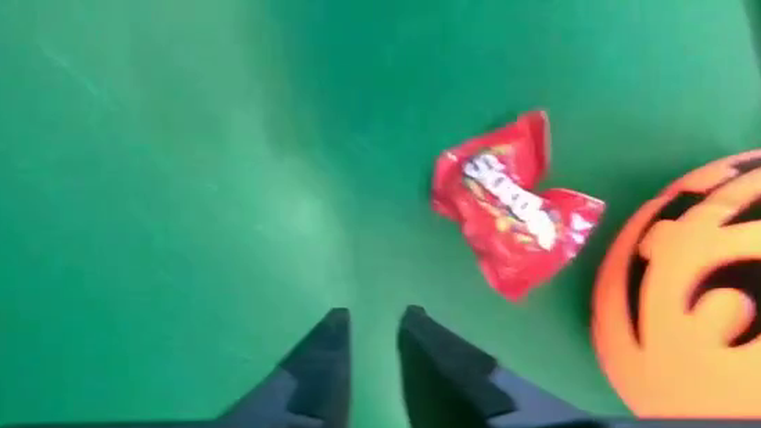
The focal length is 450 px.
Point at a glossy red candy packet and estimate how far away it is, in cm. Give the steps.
Location: (527, 229)
Edge pixels: (474, 138), (562, 268)
Size in pixels = √((562 - 474)² + (268 - 138)²) = 157 px
Physical size ≈ 7.5 cm
Depth = focal length · physical size / size in pixels = 450 · 7.5 / 157 = 21.5 cm
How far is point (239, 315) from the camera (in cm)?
24.7
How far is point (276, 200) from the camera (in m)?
0.228
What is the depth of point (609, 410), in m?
0.274
